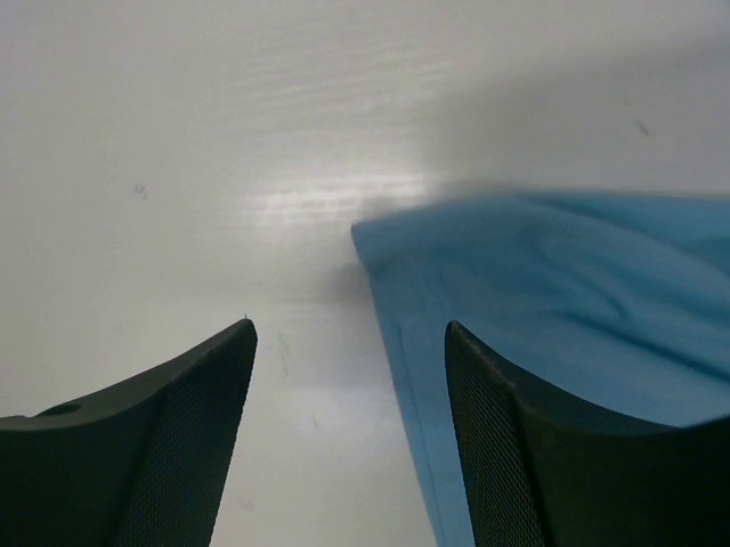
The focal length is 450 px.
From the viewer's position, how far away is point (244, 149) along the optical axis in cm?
19.2

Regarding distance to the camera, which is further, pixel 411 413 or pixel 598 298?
pixel 411 413

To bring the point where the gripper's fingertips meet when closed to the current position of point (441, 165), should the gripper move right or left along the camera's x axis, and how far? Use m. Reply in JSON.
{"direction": "right", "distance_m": 0.037}

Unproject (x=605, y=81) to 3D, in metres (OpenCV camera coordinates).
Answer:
(0.087, -0.071, 0.161)

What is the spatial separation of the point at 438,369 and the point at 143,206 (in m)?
0.155

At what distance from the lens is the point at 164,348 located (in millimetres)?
223

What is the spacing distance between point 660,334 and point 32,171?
291 millimetres

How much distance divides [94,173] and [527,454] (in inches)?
8.67

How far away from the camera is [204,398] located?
102 millimetres

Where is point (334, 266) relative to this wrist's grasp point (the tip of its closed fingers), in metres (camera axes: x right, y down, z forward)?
(-0.007, -0.022, 0.047)

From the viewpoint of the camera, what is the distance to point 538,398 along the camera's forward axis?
3.28 inches

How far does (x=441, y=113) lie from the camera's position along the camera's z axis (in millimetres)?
174

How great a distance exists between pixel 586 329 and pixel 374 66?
0.135 metres

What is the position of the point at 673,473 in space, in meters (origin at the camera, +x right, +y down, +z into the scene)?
(0.030, 0.019, 0.043)

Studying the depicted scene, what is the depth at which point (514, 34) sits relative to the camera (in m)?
0.164

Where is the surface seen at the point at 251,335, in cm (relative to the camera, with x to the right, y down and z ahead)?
(-3.6, 1.9, 14.3)

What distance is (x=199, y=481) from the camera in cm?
10.0

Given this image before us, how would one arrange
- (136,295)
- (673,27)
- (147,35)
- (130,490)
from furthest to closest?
(136,295), (147,35), (673,27), (130,490)

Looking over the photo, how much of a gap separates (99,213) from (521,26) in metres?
0.201

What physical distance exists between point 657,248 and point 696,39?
73mm

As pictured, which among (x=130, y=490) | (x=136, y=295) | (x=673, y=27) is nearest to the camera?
(x=130, y=490)

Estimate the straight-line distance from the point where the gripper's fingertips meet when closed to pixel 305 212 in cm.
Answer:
6.6

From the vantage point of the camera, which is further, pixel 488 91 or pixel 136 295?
pixel 136 295

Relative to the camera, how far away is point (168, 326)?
0.721ft

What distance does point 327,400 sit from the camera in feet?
0.697

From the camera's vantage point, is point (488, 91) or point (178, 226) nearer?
point (488, 91)

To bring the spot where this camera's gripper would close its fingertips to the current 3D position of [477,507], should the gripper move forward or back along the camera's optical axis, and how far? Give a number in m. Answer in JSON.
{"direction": "back", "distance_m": 0.046}
